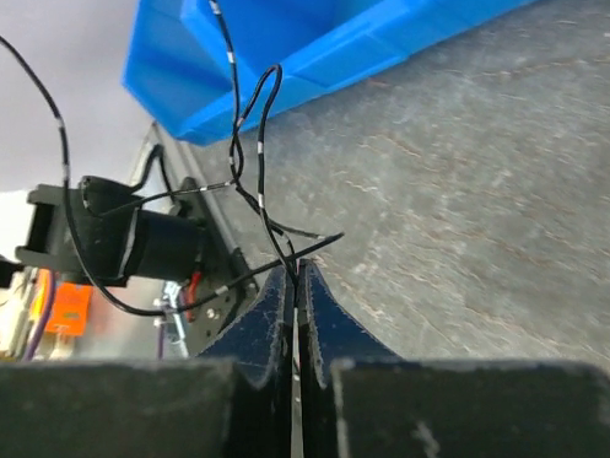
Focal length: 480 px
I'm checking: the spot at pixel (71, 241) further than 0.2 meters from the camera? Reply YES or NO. YES
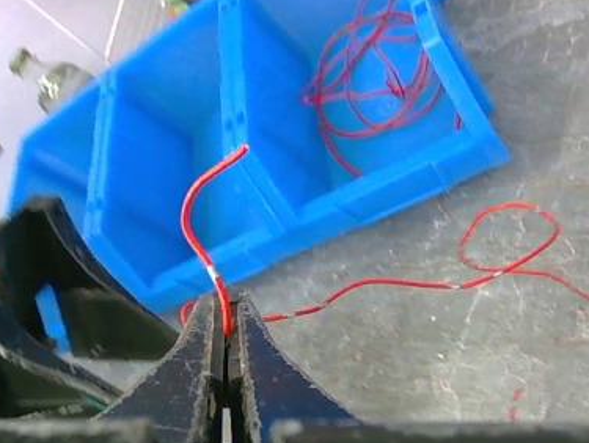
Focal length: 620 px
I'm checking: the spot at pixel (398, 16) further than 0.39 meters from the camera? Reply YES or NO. YES
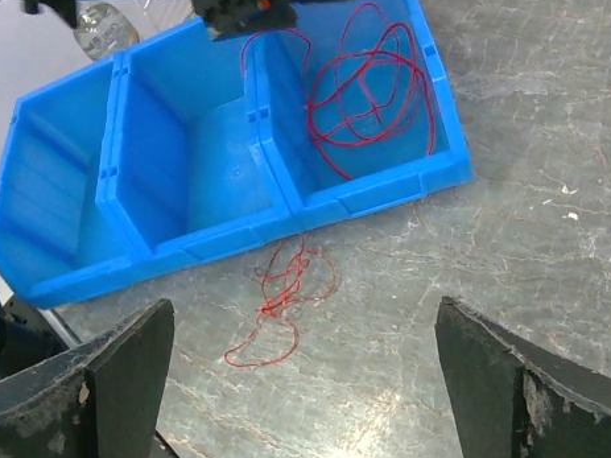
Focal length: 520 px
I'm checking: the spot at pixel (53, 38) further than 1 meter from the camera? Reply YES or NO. NO
